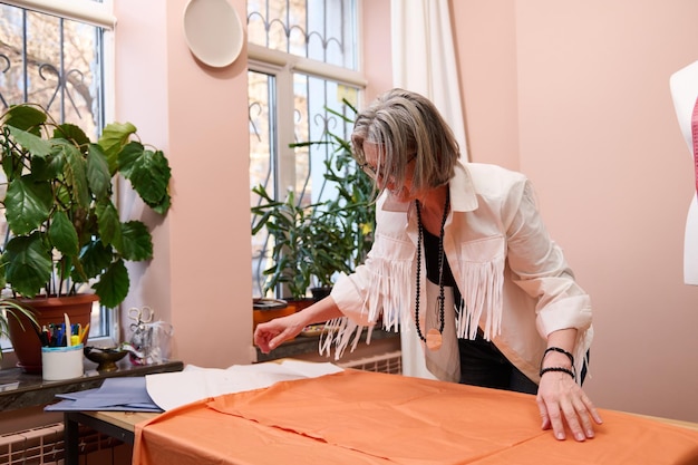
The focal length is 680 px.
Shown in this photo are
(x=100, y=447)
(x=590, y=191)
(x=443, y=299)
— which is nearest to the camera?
(x=443, y=299)

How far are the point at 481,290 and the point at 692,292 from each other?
3.36 ft

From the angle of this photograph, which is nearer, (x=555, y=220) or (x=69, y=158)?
(x=69, y=158)

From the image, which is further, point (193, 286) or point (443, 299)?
point (193, 286)

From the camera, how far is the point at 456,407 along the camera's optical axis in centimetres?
137

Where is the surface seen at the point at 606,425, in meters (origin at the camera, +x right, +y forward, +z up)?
(0.45, 1.20, -0.34)

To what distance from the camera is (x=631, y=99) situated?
229cm

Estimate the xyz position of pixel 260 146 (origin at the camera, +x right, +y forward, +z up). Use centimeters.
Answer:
(-38, 295, 37)

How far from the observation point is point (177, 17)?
2.24 metres

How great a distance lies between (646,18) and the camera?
7.37 feet

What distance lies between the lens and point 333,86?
331 centimetres

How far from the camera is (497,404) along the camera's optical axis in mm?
1375

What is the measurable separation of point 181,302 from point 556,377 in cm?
134

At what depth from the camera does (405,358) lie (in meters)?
2.88

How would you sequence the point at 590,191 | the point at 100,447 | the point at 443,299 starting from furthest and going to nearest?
the point at 590,191
the point at 100,447
the point at 443,299

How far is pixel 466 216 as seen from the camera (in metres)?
1.52

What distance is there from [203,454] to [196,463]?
4 cm

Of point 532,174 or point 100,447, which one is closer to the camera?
point 100,447

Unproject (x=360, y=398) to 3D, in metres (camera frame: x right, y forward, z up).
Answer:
(0.03, 1.49, -0.36)

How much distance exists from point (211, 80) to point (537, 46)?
119cm

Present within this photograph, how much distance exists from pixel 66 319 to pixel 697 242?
1.57 meters

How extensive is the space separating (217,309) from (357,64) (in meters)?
1.64

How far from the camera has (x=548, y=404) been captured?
1188 mm
